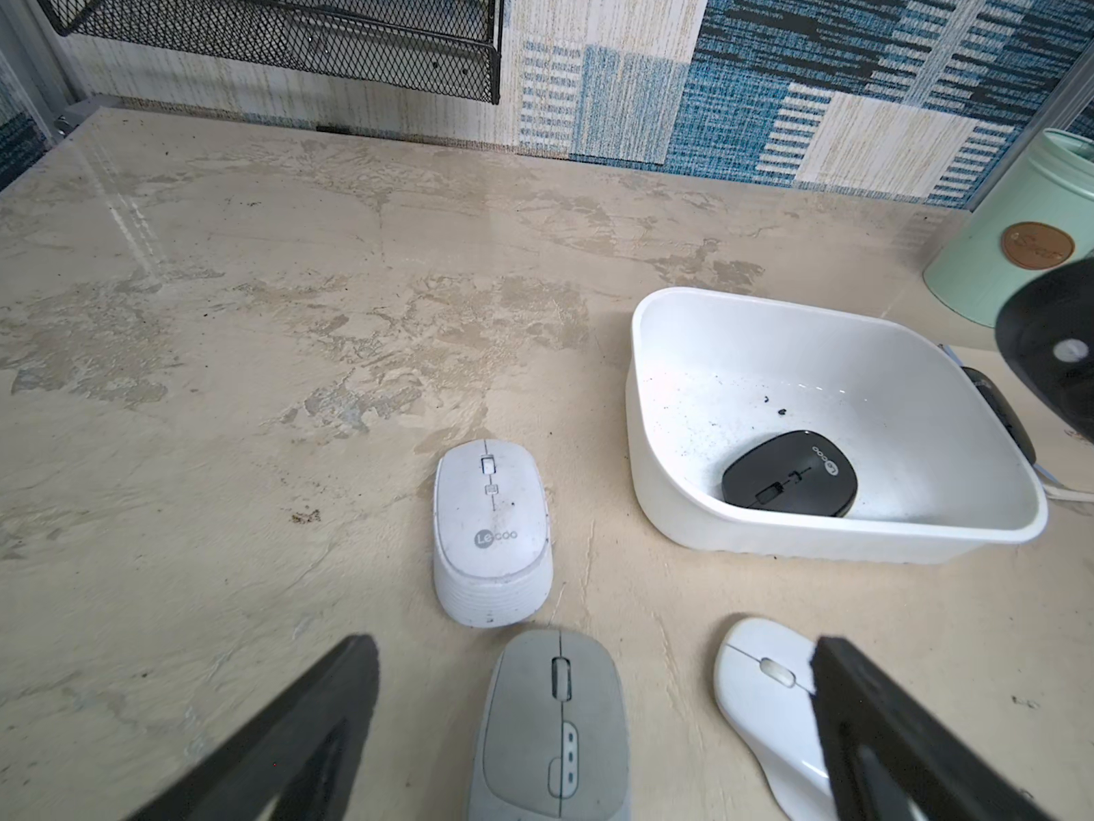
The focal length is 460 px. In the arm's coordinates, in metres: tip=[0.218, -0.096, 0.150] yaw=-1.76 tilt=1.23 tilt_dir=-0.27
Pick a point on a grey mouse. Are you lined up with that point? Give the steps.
Grey mouse: at (554, 737)
Going straight down, the gripper lands at: (543, 744)
Error right in the image ~ 0.005 m
Error up in the image ~ 0.002 m
Image right, in the arm's axes = (cos(yaw), sin(yaw)) = (cos(-1.76), sin(-1.76)) = (-0.188, -0.982)
Image up, in the arm's axes = (-sin(yaw), cos(yaw)) = (0.982, -0.188)
Move = error right * image right + error up * image up = 0.005 * (-0.188, -0.982) + 0.002 * (0.982, -0.188) = (0.001, -0.005) m
Target = tip + move = (0.218, -0.096) + (0.001, -0.005) = (0.219, -0.101) m
Distance to move = sqrt(0.001**2 + (-0.005)**2) = 0.005 m
Lined up (within 0.02 m)? 0.005 < 0.02, so yes
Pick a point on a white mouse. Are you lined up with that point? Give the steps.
White mouse: at (491, 503)
Going straight down, the gripper lands at: (543, 744)
Error right in the image ~ -0.033 m
Error up in the image ~ 0.092 m
Image right, in the arm's axes = (cos(yaw), sin(yaw)) = (cos(-1.76), sin(-1.76)) = (-0.188, -0.982)
Image up, in the arm's axes = (-sin(yaw), cos(yaw)) = (0.982, -0.188)
Move = error right * image right + error up * image up = -0.033 * (-0.188, -0.982) + 0.092 * (0.982, -0.188) = (0.097, 0.015) m
Target = tip + move = (0.218, -0.096) + (0.097, 0.015) = (0.315, -0.081) m
Distance to move = sqrt(0.097**2 + 0.015**2) = 0.098 m
Lined up (within 0.02 m)? 0.098 >= 0.02, so no
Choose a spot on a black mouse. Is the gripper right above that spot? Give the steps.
Black mouse: at (796, 474)
Going straight down, the gripper lands at: (543, 744)
Error right in the image ~ 0.140 m
Error up in the image ~ 0.127 m
Image right, in the arm's axes = (cos(yaw), sin(yaw)) = (cos(-1.76), sin(-1.76)) = (-0.188, -0.982)
Image up, in the arm's axes = (-sin(yaw), cos(yaw)) = (0.982, -0.188)
Move = error right * image right + error up * image up = 0.140 * (-0.188, -0.982) + 0.127 * (0.982, -0.188) = (0.098, -0.161) m
Target = tip + move = (0.218, -0.096) + (0.098, -0.161) = (0.316, -0.257) m
Distance to move = sqrt(0.098**2 + (-0.161)**2) = 0.188 m
Lined up (within 0.02 m)? 0.188 >= 0.02, so no
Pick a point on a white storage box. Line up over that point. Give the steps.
White storage box: at (732, 360)
Going straight down, the gripper lands at: (543, 744)
Error right in the image ~ 0.125 m
Error up in the image ~ 0.228 m
Image right, in the arm's axes = (cos(yaw), sin(yaw)) = (cos(-1.76), sin(-1.76)) = (-0.188, -0.982)
Image up, in the arm's axes = (-sin(yaw), cos(yaw)) = (0.982, -0.188)
Move = error right * image right + error up * image up = 0.125 * (-0.188, -0.982) + 0.228 * (0.982, -0.188) = (0.200, -0.166) m
Target = tip + move = (0.218, -0.096) + (0.200, -0.166) = (0.418, -0.262) m
Distance to move = sqrt(0.200**2 + (-0.166)**2) = 0.260 m
Lined up before moving (within 0.02 m)? 0.260 >= 0.02, so no
